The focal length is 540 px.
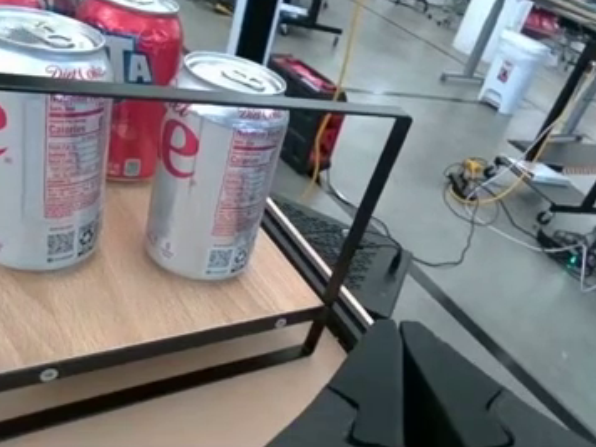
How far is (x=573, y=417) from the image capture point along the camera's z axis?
70.53 inches

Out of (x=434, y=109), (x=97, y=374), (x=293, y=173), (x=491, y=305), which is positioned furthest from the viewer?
(x=434, y=109)

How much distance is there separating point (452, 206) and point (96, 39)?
288.5 cm

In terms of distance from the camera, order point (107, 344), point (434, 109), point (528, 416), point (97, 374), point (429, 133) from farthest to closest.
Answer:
point (434, 109) > point (429, 133) > point (97, 374) > point (107, 344) > point (528, 416)

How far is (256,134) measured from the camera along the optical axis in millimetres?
290

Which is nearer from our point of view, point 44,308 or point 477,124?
point 44,308

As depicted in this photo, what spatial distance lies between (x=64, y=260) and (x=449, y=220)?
2.701 m

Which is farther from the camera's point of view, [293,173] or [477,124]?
[477,124]

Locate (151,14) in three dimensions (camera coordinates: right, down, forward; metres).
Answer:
(-0.090, -0.129, 0.350)

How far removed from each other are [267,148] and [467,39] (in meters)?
5.546

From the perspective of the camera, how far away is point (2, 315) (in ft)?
0.910

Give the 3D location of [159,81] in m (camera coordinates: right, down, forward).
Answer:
(-0.089, -0.093, 0.368)

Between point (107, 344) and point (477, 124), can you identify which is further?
point (477, 124)

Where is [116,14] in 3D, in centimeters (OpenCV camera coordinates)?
(-10.9, -12.6, 34.4)

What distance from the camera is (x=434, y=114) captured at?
14.153 ft

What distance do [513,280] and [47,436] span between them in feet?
8.245

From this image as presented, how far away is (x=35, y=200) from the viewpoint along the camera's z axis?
276 millimetres

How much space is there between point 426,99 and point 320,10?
4.203ft

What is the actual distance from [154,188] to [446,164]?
338.9cm

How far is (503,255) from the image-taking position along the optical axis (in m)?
2.681

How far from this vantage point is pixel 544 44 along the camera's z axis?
183.64 inches

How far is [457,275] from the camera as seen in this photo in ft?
7.829

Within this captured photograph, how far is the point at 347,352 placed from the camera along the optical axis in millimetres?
384
